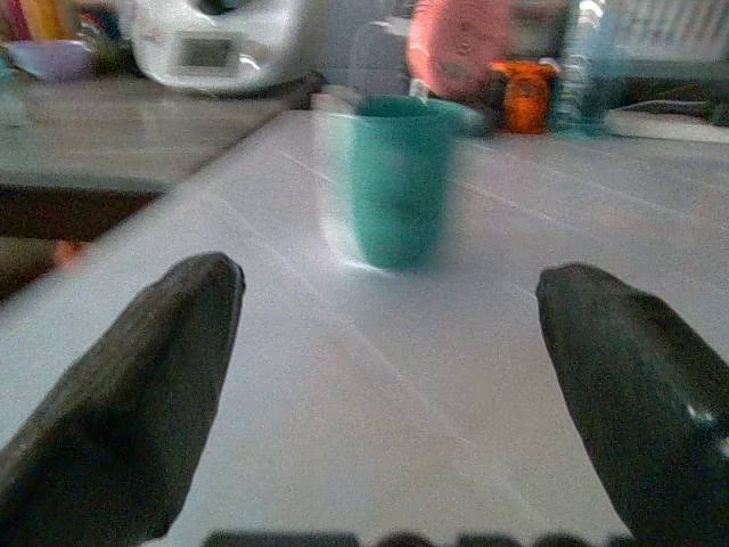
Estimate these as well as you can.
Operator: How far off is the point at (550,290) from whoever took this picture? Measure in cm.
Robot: About 9.6 cm from the camera.
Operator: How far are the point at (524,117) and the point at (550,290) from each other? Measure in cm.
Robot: Straight line: 57.7 cm.
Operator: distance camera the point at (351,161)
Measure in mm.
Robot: Maybe 268 mm.
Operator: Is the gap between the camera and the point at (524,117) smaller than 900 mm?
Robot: yes
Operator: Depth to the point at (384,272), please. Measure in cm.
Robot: It's about 27.7 cm away.
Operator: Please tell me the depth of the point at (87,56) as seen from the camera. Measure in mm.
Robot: Approximately 929 mm.
